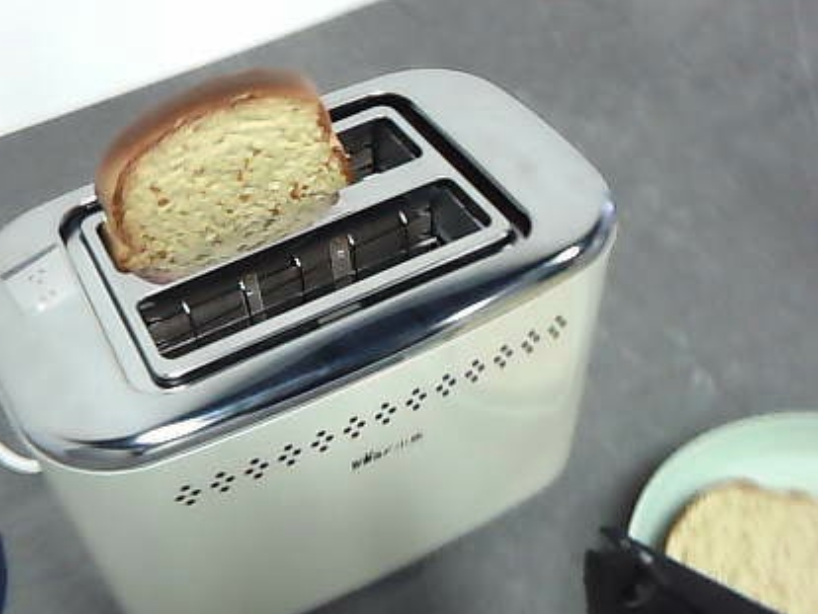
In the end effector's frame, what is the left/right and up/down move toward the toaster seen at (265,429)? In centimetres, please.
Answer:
Go 1.2 cm left and 5.7 cm down.
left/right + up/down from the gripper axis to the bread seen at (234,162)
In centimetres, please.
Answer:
Move 2.6 cm left and 2.7 cm up.
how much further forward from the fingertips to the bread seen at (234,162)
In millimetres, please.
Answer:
Around 256 mm to go.
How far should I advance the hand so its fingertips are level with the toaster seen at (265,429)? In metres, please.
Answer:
0.179 m or so.
